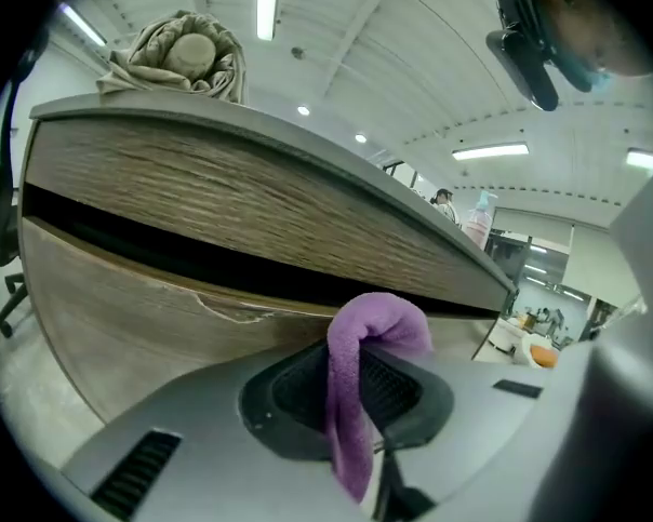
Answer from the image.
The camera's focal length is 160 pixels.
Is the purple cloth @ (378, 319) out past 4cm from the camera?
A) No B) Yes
B) Yes
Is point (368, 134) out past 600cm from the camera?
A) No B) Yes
A) No
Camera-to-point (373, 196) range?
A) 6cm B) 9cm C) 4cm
B) 9cm
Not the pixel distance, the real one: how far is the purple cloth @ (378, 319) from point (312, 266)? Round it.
5cm
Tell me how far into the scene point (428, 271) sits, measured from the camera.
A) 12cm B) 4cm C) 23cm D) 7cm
A) 12cm
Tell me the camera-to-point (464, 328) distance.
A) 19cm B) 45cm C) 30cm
A) 19cm
